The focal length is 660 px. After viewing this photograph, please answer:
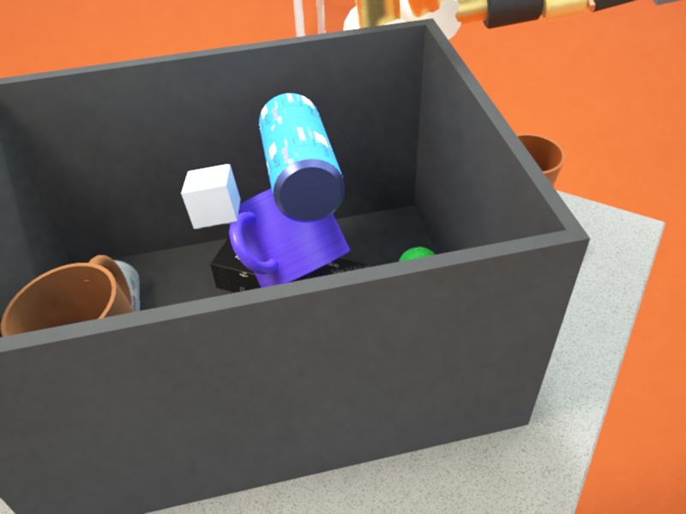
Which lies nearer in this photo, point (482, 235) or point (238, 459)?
point (238, 459)

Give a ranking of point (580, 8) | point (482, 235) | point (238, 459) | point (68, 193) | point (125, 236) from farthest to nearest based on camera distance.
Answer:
point (580, 8)
point (125, 236)
point (68, 193)
point (482, 235)
point (238, 459)

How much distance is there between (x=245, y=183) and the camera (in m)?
0.678

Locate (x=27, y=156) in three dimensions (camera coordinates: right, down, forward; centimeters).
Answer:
(-28.6, -9.1, 60.0)

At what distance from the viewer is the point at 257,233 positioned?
0.554m

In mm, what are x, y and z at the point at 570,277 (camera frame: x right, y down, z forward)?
(146, 13, 425)

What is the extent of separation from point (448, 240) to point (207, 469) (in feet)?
1.025

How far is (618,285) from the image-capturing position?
2.179 ft

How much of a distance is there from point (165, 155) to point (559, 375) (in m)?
0.418

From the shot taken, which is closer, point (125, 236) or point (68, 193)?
point (68, 193)

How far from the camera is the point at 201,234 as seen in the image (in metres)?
0.711

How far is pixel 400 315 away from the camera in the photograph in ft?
1.353

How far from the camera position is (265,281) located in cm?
56.8

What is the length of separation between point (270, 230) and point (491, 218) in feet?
0.592

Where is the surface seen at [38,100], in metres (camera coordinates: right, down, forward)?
(-0.261, -0.134, 0.565)

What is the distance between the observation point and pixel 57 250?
662 mm

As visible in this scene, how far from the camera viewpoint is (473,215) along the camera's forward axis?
566mm

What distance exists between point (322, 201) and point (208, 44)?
7.982ft

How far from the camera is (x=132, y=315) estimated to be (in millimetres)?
370

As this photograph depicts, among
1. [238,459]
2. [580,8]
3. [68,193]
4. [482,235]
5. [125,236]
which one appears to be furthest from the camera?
[580,8]

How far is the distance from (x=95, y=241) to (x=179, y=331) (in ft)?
1.166

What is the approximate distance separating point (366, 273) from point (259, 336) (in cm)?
7.4

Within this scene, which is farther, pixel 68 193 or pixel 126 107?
pixel 68 193
